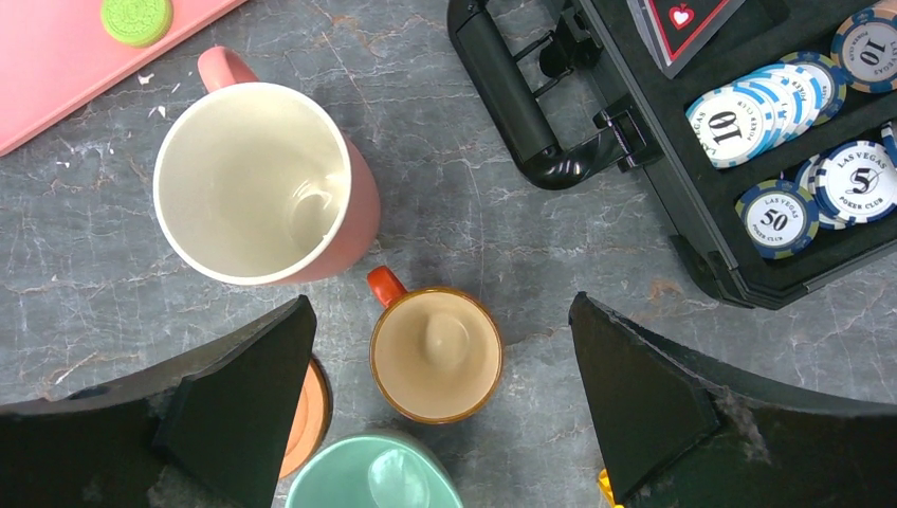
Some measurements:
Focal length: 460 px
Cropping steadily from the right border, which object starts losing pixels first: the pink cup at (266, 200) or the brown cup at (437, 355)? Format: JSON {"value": "the brown cup"}
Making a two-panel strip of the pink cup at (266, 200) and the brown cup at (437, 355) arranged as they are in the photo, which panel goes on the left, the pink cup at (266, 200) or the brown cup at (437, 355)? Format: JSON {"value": "the pink cup"}
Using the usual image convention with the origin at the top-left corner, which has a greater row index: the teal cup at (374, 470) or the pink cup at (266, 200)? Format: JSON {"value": "the teal cup"}
